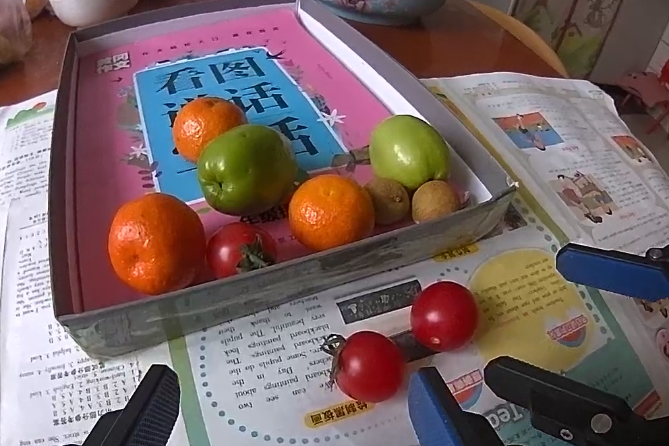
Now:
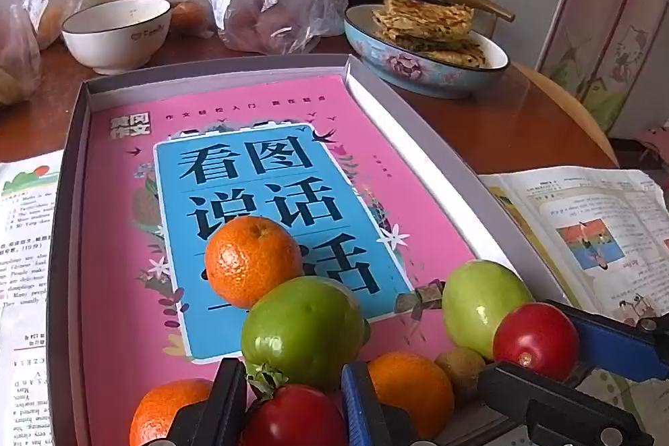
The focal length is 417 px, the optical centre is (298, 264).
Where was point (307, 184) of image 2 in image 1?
[259, 87]
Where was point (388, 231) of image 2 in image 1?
[327, 114]
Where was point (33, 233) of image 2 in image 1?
[35, 148]
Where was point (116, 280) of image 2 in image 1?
[104, 163]
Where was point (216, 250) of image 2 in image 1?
[180, 124]
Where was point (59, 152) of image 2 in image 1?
[53, 90]
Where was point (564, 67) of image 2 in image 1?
[536, 14]
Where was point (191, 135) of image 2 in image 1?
[164, 63]
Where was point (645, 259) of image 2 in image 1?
[588, 147]
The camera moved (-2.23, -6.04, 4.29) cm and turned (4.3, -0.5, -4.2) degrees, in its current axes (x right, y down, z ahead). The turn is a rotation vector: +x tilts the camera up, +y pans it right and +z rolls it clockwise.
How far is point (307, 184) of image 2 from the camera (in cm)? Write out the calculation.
Match in image 1: (259, 87)
Lens distortion: too large to triangulate
Estimated depth ≈ 25.0 cm
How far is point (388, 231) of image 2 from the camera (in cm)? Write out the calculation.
Match in image 1: (327, 114)
Lens distortion: too large to triangulate
Estimated depth ≈ 23.1 cm
